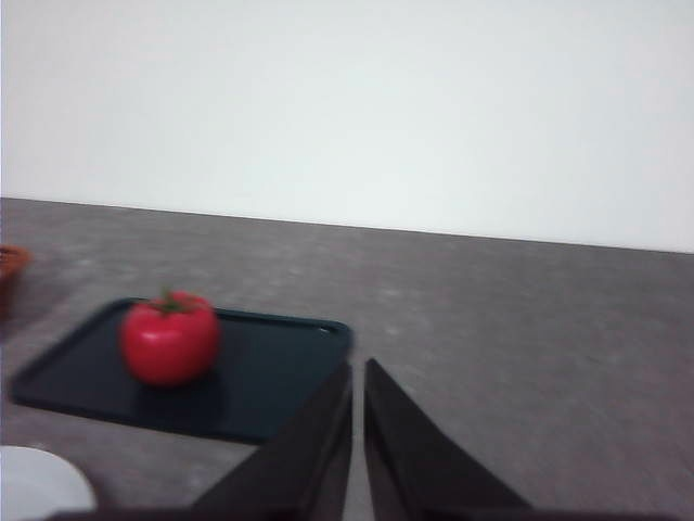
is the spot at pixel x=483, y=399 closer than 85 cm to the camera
yep
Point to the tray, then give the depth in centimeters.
x=260, y=373, 43.0 cm
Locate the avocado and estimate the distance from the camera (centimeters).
not in view
